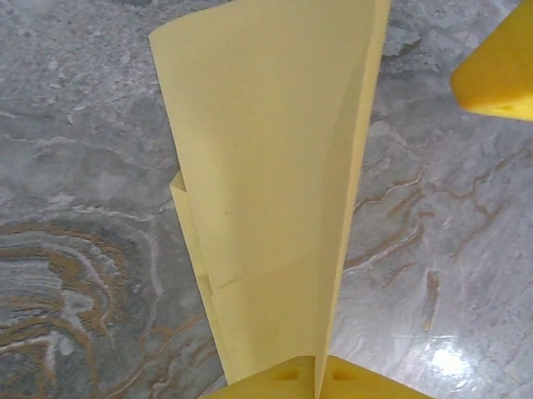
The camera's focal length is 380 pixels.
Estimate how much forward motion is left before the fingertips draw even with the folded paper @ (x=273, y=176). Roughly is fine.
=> I'd say 7 centimetres.
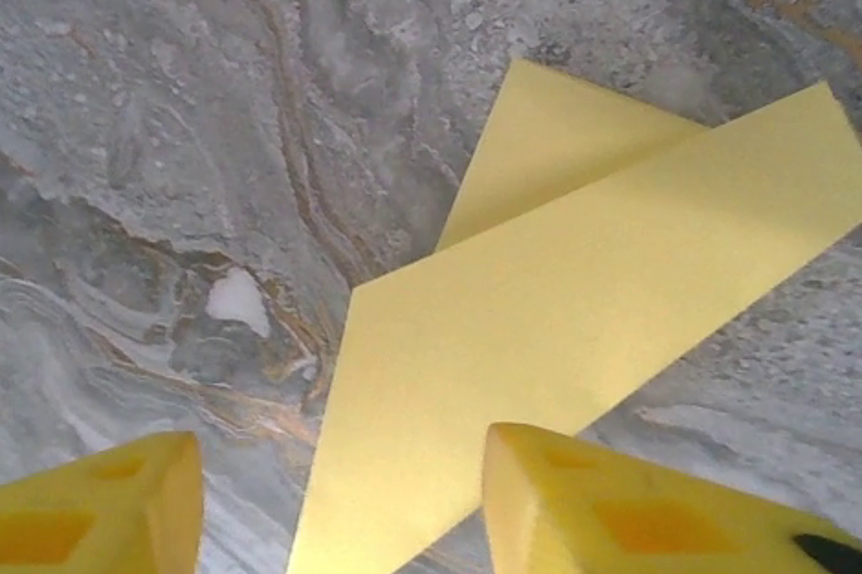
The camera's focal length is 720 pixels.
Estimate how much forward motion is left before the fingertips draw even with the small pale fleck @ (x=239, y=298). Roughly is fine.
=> I'd say 11 centimetres.
